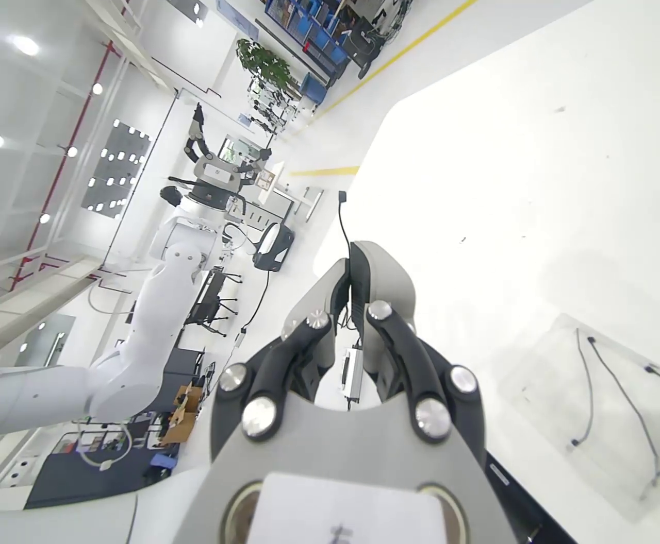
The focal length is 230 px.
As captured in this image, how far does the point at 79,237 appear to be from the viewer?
5.473 m

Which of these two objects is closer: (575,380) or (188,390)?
(575,380)

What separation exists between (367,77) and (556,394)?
3.983 metres

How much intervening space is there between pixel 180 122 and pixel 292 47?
11.708ft

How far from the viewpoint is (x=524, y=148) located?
0.320m

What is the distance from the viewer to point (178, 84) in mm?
5432

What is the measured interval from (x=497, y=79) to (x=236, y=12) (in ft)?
18.455

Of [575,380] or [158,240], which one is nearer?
[575,380]

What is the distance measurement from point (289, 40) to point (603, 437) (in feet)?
18.697

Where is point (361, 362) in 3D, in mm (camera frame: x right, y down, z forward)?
(64, 607, 1284)

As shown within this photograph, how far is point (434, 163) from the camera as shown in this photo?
461 mm

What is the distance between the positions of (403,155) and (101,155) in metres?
7.835

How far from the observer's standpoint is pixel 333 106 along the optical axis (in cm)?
411.2

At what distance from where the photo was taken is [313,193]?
329.6 centimetres

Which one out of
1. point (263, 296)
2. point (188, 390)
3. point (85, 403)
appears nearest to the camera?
point (85, 403)

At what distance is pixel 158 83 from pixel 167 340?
25.708 ft

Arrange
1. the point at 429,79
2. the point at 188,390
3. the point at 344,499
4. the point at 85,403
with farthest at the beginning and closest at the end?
the point at 188,390
the point at 429,79
the point at 85,403
the point at 344,499

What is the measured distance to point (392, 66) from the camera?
2.671 m

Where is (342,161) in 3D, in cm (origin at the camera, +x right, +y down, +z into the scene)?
(-8.9, -116.4, 286.8)

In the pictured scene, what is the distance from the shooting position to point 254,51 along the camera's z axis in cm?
435.4

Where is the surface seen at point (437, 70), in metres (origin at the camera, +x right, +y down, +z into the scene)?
(0.724, -1.518, 1.896)

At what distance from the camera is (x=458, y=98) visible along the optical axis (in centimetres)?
47.3

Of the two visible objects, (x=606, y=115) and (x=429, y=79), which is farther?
(x=429, y=79)
